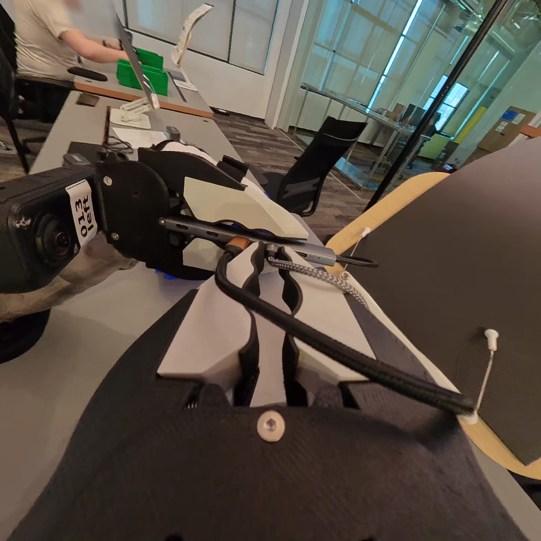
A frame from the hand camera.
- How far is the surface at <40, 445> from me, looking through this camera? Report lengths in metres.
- 0.253 metres
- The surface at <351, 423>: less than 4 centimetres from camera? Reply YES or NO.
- NO
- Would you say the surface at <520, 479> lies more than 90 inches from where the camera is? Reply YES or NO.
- NO
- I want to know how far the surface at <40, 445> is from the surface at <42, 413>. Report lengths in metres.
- 0.034 metres
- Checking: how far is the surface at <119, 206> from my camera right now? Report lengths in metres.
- 0.159 metres
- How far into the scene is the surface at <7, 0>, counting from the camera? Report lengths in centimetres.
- 232.1 centimetres
